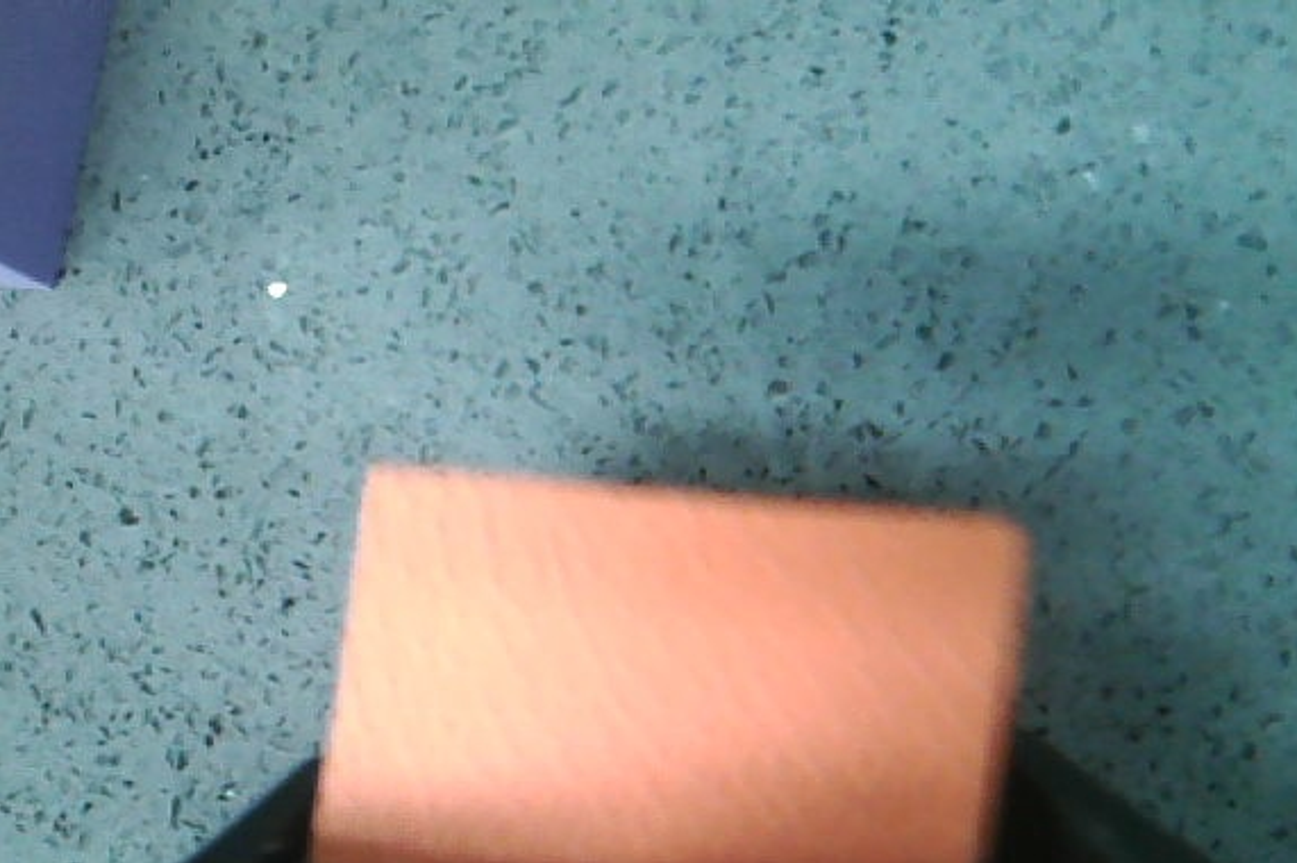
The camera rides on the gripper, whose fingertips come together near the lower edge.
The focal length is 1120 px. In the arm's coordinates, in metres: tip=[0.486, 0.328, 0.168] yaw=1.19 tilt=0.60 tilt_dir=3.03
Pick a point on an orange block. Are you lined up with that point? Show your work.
Orange block: pixel (664, 761)
Spot straight below the gripper: (673, 825)
Offset right in the picture ~ 0.004 m
Offset up in the picture ~ 0.006 m
Picture right, in the arm's axes = (cos(yaw), sin(yaw)) = (cos(1.19), sin(1.19)) = (0.372, 0.928)
Picture up, in the arm's axes = (-sin(yaw), cos(yaw)) = (-0.928, 0.372)
Move = offset right * picture right + offset up * picture up = 0.004 * (0.372, 0.928) + 0.006 * (-0.928, 0.372) = (-0.004, 0.006) m
Target = tip + move = (0.486, 0.328) + (-0.004, 0.006) = (0.482, 0.334) m
Distance to move = sqrt((-0.004)**2 + 0.006**2) = 0.007 m
Lined up (within 0.02 m)? 0.007 < 0.02, so yes
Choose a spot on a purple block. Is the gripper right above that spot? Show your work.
Purple block: pixel (12, 66)
Spot straight below the gripper: (673, 825)
Offset right in the picture ~ -0.099 m
Offset up in the picture ~ 0.110 m
Picture right, in the arm's axes = (cos(yaw), sin(yaw)) = (cos(1.19), sin(1.19)) = (0.372, 0.928)
Picture up, in the arm's axes = (-sin(yaw), cos(yaw)) = (-0.928, 0.372)
Move = offset right * picture right + offset up * picture up = -0.099 * (0.372, 0.928) + 0.110 * (-0.928, 0.372) = (-0.139, -0.051) m
Target = tip + move = (0.486, 0.328) + (-0.139, -0.051) = (0.347, 0.277) m
Distance to move = sqrt((-0.139)**2 + (-0.051)**2) = 0.148 m
Lined up (within 0.02 m)? 0.148 >= 0.02, so no
